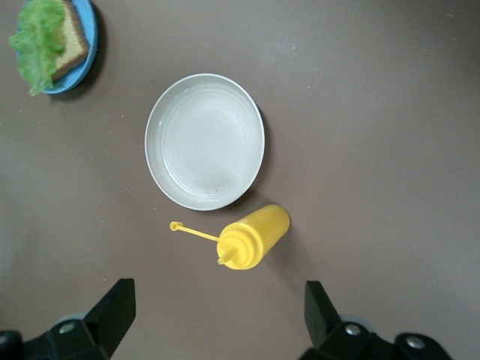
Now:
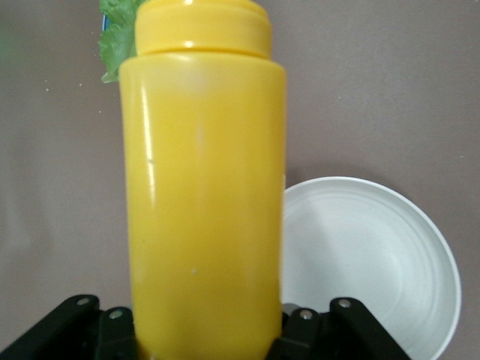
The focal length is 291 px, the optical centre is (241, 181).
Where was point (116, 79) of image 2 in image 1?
[41, 90]
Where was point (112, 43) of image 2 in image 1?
[27, 66]
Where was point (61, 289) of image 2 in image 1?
[56, 260]
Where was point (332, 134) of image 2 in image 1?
[175, 62]
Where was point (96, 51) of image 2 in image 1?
[23, 82]
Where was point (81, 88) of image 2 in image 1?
[22, 112]
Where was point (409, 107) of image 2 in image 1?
[207, 25]
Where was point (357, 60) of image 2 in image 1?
[172, 12]
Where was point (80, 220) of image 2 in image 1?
[52, 203]
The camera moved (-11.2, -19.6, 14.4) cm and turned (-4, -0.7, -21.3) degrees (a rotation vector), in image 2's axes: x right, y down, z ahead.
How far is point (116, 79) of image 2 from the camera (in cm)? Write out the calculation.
Match in image 1: (41, 90)
Lens distortion: small
With the camera's turn undone = (41, 90) rotated by (4, 0.7, 21.3) degrees = (91, 0)
Shift in y = 0 - 79 = -79 px
Pixels from centre = 0 - 181 = -181 px
Depth = (focal length × move down - pixels from centre × move ahead) / shift = (291 × (-19.6) - (-181) × 14.4) / (-79) = (-5703.6 - (-2606.4)) / (-79) = -3097.2 / (-79) = 39.2 cm
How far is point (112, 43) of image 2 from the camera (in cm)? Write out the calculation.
Match in image 1: (27, 66)
Lens distortion: small
With the camera's turn undone = (27, 66) rotated by (4, 0.7, 21.3) degrees = (86, -29)
Shift in y = -29 - 43 = -72 px
Pixels from centre = -29 - 181 = -210 px
Depth = (focal length × move down - pixels from centre × move ahead) / shift = (291 × (-19.6) - (-210) × 14.4) / (-72) = (-5703.6 - (-3024)) / (-72) = -2679.6 / (-72) = 37.2 cm
